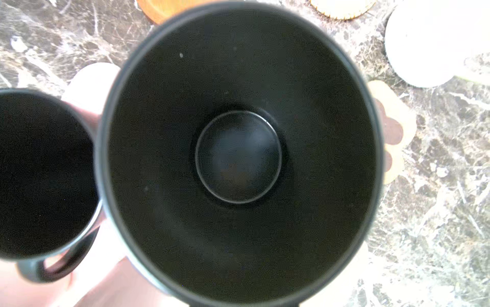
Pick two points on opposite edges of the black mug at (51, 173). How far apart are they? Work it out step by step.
True size ≈ 12.3 cm
Edge pixels: (51, 96), (51, 281)
Size in the image = 281 - 96 = 185 px
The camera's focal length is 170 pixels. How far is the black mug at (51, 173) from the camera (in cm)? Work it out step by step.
Depth = focal length × true size / size in the image = 170 × 12.3 / 185 = 11.3 cm
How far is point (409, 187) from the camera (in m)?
0.23
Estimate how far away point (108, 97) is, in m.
0.05
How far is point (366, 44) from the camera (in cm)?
21.5
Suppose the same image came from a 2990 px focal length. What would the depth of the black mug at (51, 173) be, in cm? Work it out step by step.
Depth = focal length × true size / size in the image = 2990 × 12.3 / 185 = 198.8 cm
